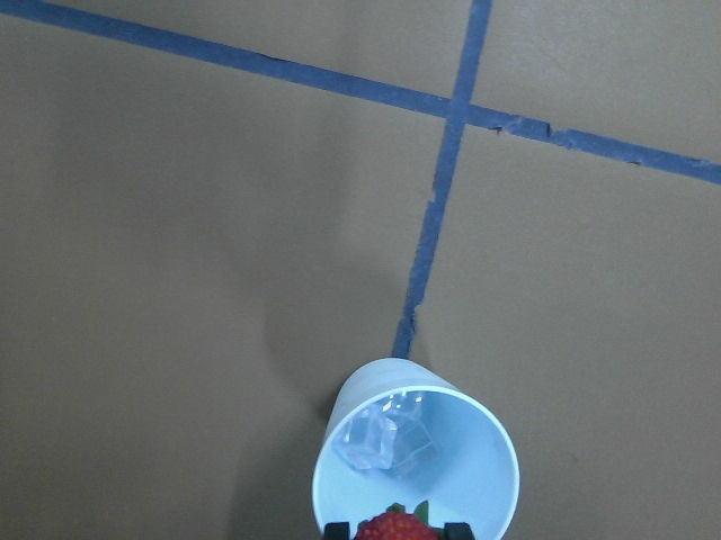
Distance (the surface at (140,480), the surface at (103,308))	3.6 inches
camera range to the surface at (103,308)	10.2 inches
sensor-to-surface at (140,480) distance	10.5 inches
distance from the surface at (411,127) to the surface at (121,35)	5.8 inches
lens-to-surface at (473,311) distance	10.7 inches
true distance the surface at (473,311) to the surface at (540,169)	3.2 inches
camera depth of the surface at (540,169)	10.6 inches
